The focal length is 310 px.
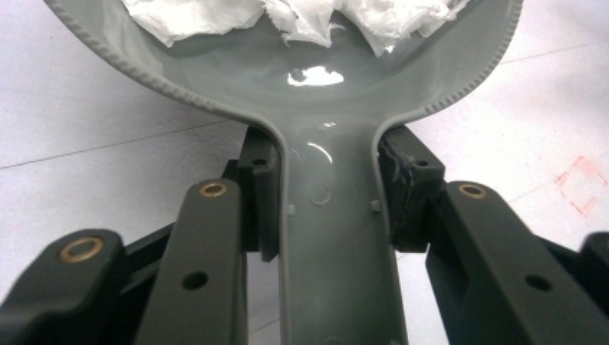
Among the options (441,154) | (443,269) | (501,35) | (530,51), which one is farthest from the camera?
(530,51)

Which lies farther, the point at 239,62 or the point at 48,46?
the point at 48,46

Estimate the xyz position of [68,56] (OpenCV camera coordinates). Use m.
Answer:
(-0.110, -0.054, 0.144)

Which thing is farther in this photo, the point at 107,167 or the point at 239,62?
the point at 107,167

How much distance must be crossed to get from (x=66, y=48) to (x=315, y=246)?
6.01 inches

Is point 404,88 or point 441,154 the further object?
point 441,154

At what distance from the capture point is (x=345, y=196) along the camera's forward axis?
8.8 cm

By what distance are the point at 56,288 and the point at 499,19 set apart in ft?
0.463

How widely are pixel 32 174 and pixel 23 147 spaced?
13 millimetres

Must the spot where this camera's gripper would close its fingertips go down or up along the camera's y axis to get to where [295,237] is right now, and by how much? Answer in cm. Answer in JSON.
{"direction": "down", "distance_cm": 2.2}

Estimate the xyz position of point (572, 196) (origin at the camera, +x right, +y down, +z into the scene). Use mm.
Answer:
(169, 15, 196)

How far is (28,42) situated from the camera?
0.464ft

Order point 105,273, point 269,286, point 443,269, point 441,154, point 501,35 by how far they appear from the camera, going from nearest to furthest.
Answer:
point 105,273
point 443,269
point 501,35
point 269,286
point 441,154

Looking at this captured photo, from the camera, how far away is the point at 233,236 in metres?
0.061

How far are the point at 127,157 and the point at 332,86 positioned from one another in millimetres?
92

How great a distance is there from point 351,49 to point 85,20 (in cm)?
8.1

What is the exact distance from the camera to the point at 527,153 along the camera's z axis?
0.201 m

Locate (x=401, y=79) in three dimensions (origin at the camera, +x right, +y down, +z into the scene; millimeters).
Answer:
(34, -33, 110)

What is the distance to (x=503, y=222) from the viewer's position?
6.4 cm

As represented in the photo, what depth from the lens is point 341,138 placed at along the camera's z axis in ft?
0.308

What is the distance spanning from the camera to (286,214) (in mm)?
84

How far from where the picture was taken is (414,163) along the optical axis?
0.077m

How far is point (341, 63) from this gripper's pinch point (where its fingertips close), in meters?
0.036

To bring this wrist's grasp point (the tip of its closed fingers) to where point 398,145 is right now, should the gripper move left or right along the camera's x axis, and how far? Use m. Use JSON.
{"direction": "right", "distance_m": 0.021}

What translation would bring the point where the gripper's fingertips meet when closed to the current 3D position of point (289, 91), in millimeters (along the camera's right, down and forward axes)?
(-10, -24, 2)

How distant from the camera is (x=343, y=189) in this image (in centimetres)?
8.9

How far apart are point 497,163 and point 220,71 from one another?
17.2 centimetres
